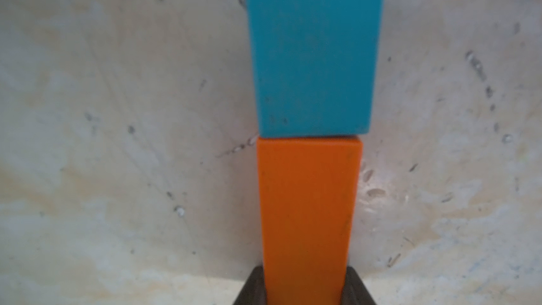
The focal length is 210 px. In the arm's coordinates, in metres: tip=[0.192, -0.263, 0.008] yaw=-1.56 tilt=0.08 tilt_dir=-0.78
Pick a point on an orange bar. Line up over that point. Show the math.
Orange bar: at (305, 295)
Where the gripper would land: (297, 272)
Offset right in the image ≈ 0.002 m
Offset up in the image ≈ 0.008 m (measured parallel to the ground, though from here the point appears below the landing spot)
Image right, in the arm's axes = (cos(yaw), sin(yaw)) = (cos(-1.56), sin(-1.56)) = (0.011, -1.000)
Image up, in the arm's axes = (-sin(yaw), cos(yaw)) = (1.000, 0.011)
Move = offset right × image right + offset up × image up = 0.002 × (0.011, -1.000) + 0.008 × (1.000, 0.011) = (0.008, -0.002) m
Goal = tip + move = (0.192, -0.263) + (0.008, -0.002) = (0.200, -0.265) m
Length of the move = √(0.008² + (-0.002)²) = 0.008 m
Lined up already (within 0.02 m)? 0.008 < 0.02, so yes
